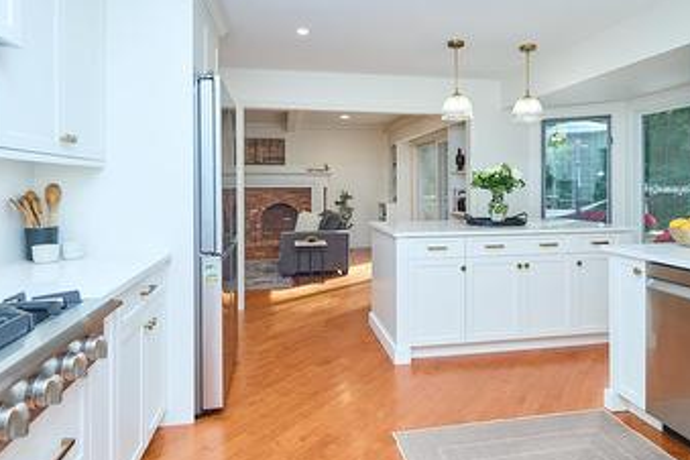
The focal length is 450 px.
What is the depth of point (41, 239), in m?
1.979
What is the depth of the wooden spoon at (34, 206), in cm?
200.4
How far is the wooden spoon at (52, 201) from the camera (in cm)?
207.8
